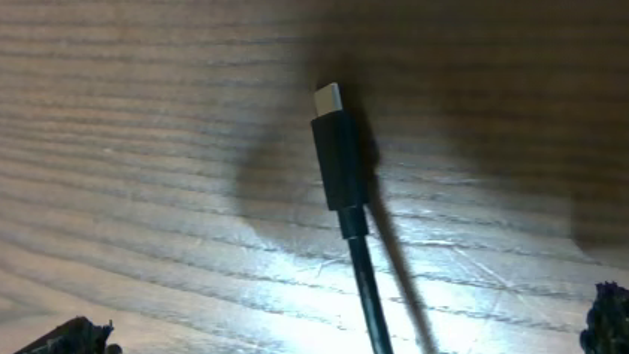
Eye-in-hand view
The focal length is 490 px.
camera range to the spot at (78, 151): 14 cm
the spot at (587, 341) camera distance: 9 cm
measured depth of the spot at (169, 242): 14 cm
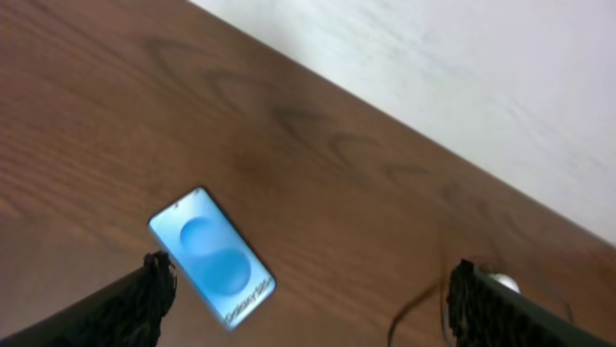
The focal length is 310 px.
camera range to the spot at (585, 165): 56 cm
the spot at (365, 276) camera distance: 46 cm
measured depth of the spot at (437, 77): 46 cm
